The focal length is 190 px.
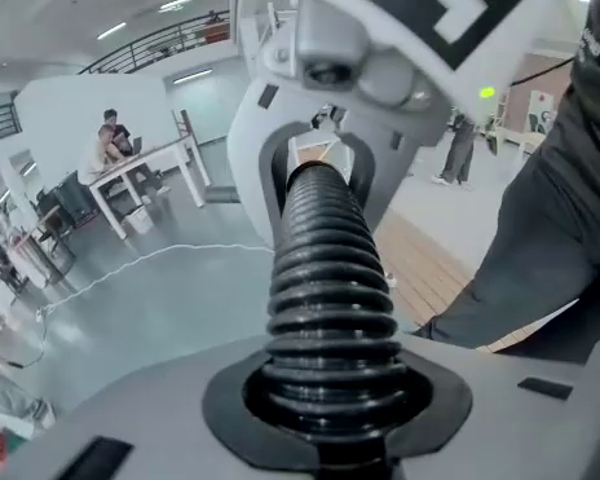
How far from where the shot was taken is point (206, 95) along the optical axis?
16.517ft

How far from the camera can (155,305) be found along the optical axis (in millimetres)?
1171

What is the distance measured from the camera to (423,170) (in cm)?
239.4

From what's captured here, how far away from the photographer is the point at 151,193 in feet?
9.841

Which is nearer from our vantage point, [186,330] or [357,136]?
[357,136]

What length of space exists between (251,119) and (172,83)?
7.281m

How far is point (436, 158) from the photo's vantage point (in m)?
2.691

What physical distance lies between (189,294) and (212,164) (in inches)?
123.25

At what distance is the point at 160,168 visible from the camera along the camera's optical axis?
388.1 centimetres

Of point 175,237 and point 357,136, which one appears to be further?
point 175,237

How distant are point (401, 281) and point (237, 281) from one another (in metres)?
0.997

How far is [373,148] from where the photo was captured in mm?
97

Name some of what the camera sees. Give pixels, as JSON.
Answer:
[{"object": "hose", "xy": [329, 291]}]

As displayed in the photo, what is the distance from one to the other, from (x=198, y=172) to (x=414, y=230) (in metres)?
3.604

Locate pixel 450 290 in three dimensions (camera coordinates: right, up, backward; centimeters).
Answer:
(88.8, -31.6, -93.8)

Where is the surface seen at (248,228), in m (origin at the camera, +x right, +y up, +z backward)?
(-0.425, 0.095, -1.614)

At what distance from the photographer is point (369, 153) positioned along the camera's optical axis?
10.1 centimetres

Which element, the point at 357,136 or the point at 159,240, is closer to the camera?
the point at 357,136
